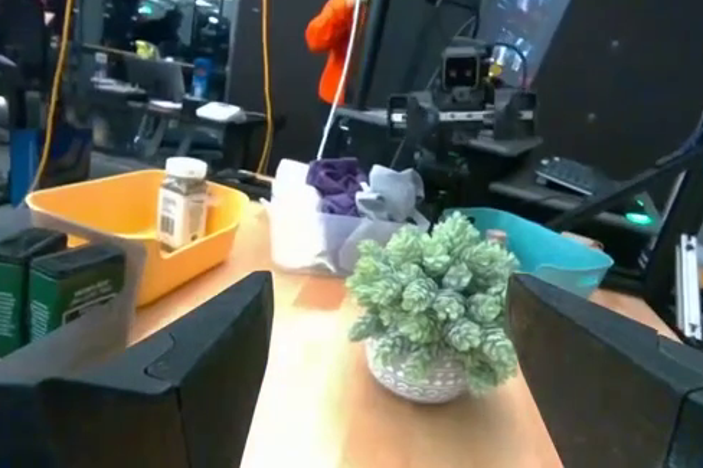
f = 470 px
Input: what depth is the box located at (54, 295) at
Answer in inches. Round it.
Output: 12
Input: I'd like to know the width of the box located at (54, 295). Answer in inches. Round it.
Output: 2
